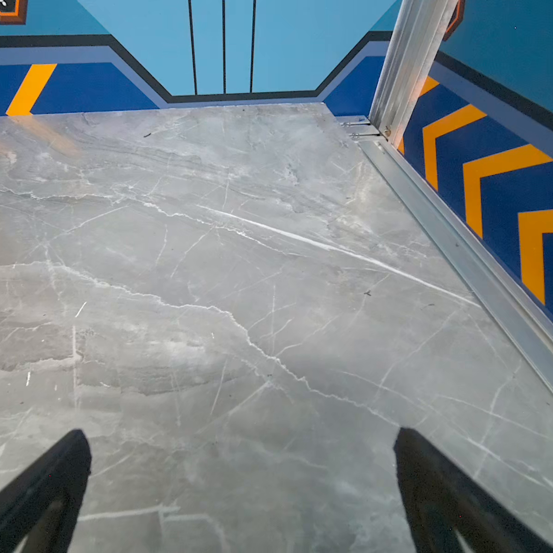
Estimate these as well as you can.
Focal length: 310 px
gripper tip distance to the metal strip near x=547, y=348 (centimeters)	23.8
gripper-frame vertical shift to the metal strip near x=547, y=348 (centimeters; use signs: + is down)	5.2
